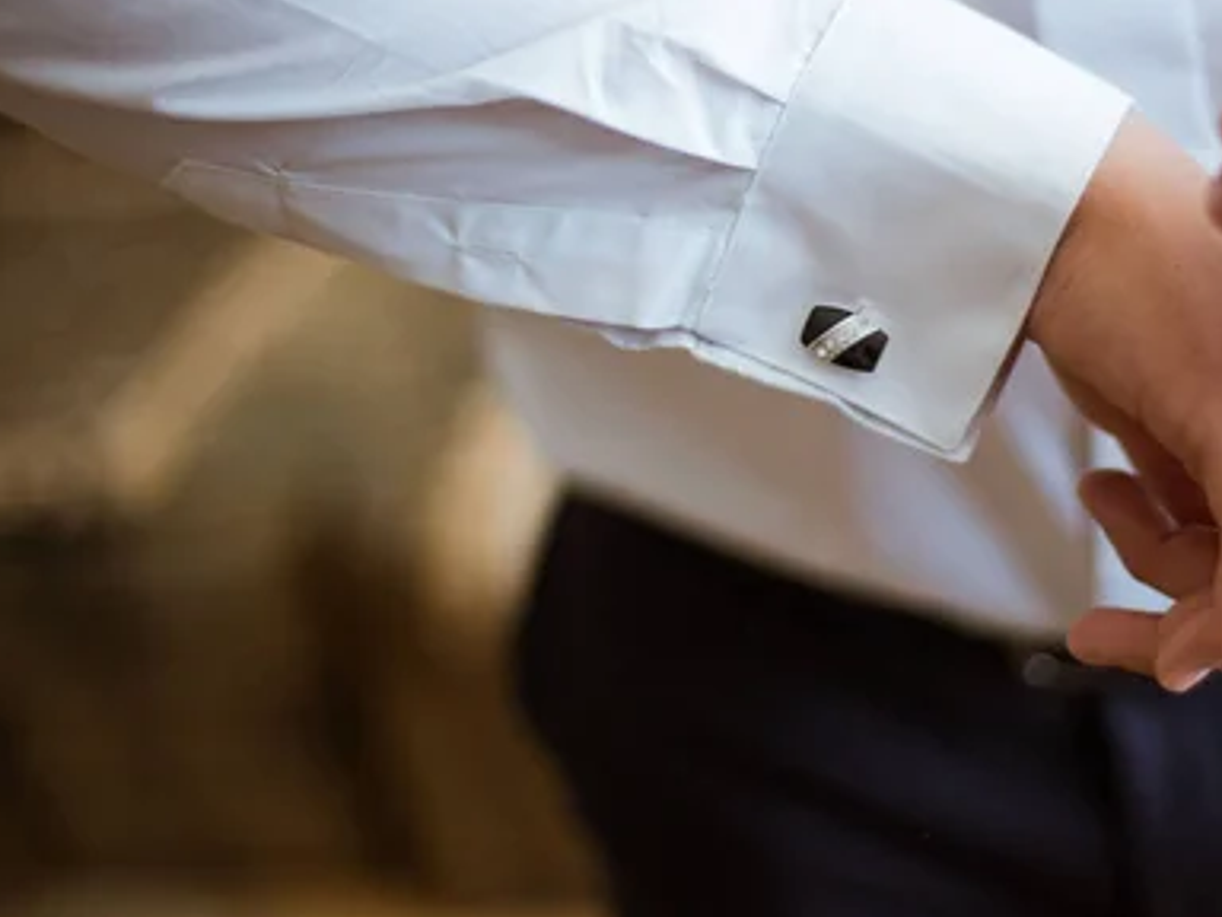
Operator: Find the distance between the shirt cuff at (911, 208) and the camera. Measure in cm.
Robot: 72.8 centimeters or so.
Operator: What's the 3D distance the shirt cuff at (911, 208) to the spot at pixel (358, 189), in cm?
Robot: They're about 14.0 centimeters apart.
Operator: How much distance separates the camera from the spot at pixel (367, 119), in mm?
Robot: The spot at pixel (367, 119) sits about 725 millimeters away.
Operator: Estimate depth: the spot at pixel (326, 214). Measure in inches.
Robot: Its depth is about 29.5 inches.
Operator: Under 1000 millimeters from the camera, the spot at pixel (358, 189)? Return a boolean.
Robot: True
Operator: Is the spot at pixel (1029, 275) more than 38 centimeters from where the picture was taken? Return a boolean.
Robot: True
